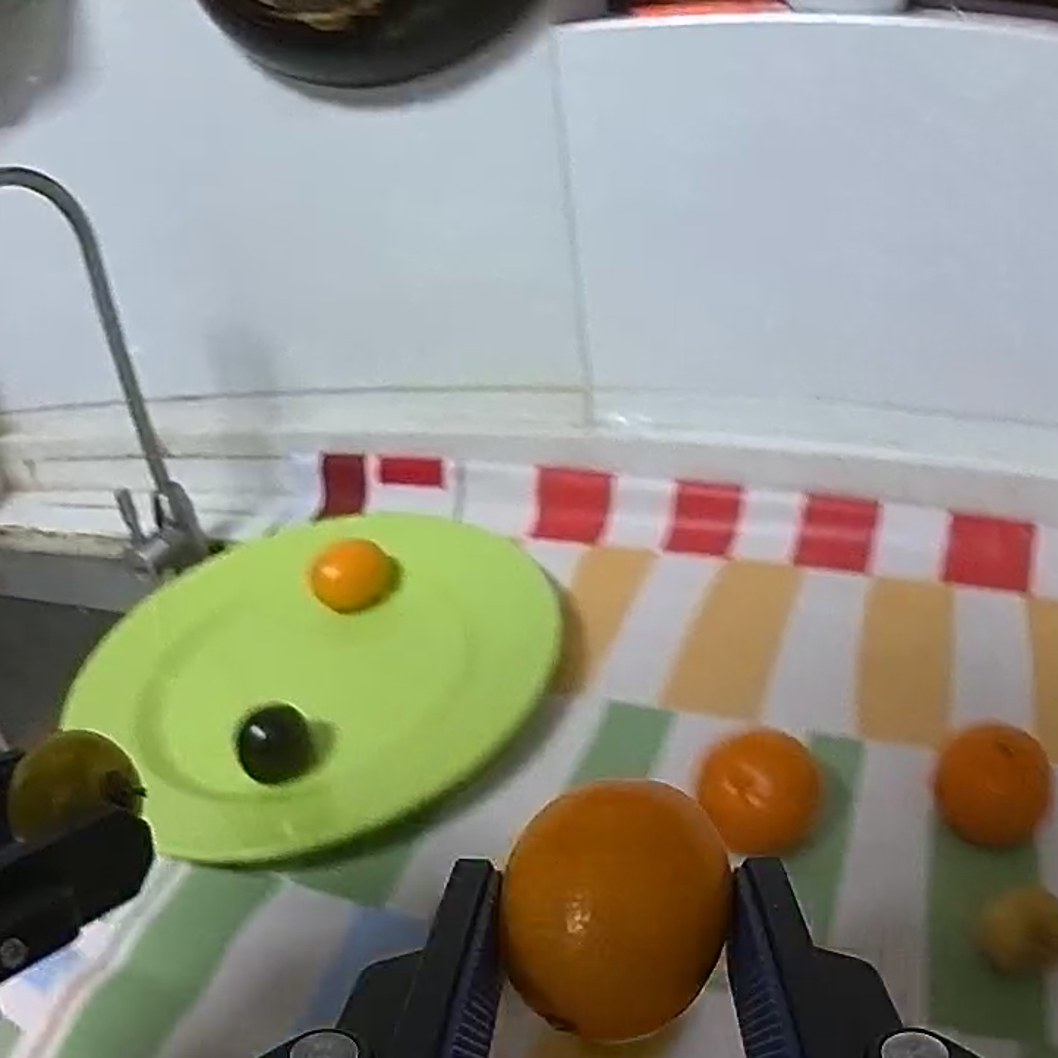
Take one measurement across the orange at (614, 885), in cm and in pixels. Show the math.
True size ~ 3.3 cm
Opposite edges: (614, 780), (614, 1041)
Size in the image = 1041 - 780 = 261 px
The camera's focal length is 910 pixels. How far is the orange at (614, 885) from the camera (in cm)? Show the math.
Depth = focal length * true size / size in the image = 910 * 3.3 / 261 = 11.5 cm
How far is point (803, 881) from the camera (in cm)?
27.3
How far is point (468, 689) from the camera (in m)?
0.345
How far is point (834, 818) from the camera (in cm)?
29.2
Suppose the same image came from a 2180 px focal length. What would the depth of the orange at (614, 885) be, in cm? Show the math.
Depth = focal length * true size / size in the image = 2180 * 3.3 / 261 = 27.6 cm
